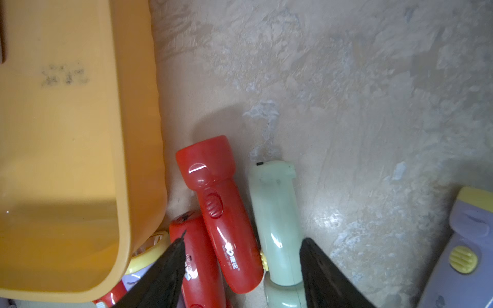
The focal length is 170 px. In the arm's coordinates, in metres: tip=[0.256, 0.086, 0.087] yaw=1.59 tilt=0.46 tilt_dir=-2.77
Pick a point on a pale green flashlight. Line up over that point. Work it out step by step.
Pale green flashlight: at (277, 219)
Where the gripper would land: (254, 217)
Error right in the image ≈ 0.019 m
Error up in the image ≈ 0.002 m
Image right, in the arm's axes = (cos(yaw), sin(yaw)) = (cos(1.59), sin(1.59)) = (-0.019, 1.000)
Image up, in the arm's axes = (-sin(yaw), cos(yaw)) = (-1.000, -0.019)
Move = error right × image right + error up × image up = 0.019 × (-0.019, 1.000) + 0.002 × (-1.000, -0.019) = (-0.002, 0.019) m
New position = tip + move = (0.256, 0.086) + (-0.002, 0.019) = (0.254, 0.105) m
Distance to move = √((-0.002)² + 0.019²) = 0.019 m
Lined up before the move (within 0.02 m)? 0.019 < 0.02, so yes
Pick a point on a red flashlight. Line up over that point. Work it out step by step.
Red flashlight: at (221, 208)
Where the gripper would land: (254, 217)
Error right in the image ≈ -0.025 m
Error up in the image ≈ 0.008 m
Image right, in the arm's axes = (cos(yaw), sin(yaw)) = (cos(1.59), sin(1.59)) = (-0.019, 1.000)
Image up, in the arm's axes = (-sin(yaw), cos(yaw)) = (-1.000, -0.019)
Move = error right × image right + error up × image up = -0.025 × (-0.019, 1.000) + 0.008 × (-1.000, -0.019) = (-0.008, -0.025) m
New position = tip + move = (0.256, 0.086) + (-0.008, -0.025) = (0.248, 0.061) m
Distance to move = √((-0.008)² + (-0.025)²) = 0.026 m
Lined up before the move (within 0.02 m)? 0.026 ≥ 0.02, so no
